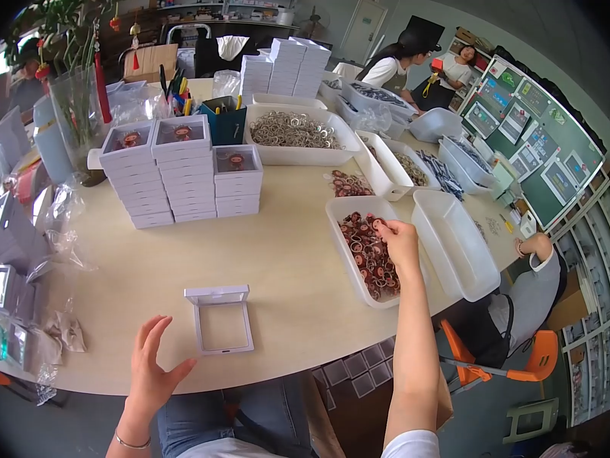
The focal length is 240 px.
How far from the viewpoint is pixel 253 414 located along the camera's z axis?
1.363ft

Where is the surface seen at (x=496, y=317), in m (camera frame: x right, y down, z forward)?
(0.707, 0.313, 0.604)

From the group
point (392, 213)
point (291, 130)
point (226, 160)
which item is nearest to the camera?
point (226, 160)

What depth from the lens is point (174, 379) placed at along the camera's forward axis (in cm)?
22.5

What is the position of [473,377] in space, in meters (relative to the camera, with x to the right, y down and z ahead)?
(0.685, 0.582, 0.616)

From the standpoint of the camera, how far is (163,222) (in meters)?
0.40

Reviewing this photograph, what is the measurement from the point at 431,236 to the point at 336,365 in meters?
0.63

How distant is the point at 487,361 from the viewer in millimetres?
579

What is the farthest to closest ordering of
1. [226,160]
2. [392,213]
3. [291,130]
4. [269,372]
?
[291,130], [392,213], [226,160], [269,372]

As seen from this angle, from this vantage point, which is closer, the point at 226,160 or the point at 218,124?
the point at 226,160

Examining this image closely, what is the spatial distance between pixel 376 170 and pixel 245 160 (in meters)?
0.36

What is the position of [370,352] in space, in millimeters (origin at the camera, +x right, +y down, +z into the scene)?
(281, 525, 878)

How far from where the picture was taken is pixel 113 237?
0.38m

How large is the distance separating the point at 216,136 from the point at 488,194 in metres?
1.29

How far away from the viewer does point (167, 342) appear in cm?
30.3

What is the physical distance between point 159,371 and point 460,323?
1010 millimetres

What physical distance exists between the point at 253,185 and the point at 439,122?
0.98 m

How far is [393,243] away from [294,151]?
359 mm

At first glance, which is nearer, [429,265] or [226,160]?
[226,160]

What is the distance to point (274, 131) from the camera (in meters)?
0.60

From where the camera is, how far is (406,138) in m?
1.04

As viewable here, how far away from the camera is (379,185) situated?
0.60 meters

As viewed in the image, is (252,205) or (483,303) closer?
(252,205)
